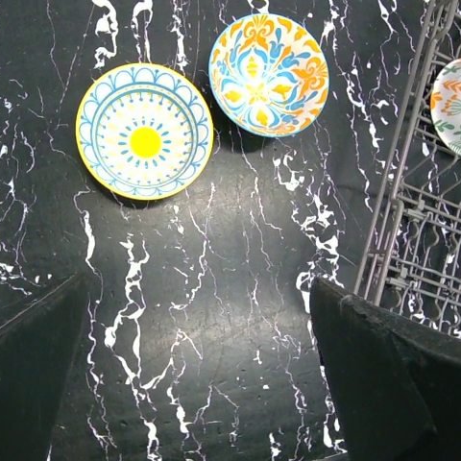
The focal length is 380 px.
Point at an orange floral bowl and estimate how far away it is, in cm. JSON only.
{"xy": [267, 64], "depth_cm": 40.2}
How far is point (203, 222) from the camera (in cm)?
40.1
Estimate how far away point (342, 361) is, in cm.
11.2
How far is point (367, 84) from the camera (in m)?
0.44
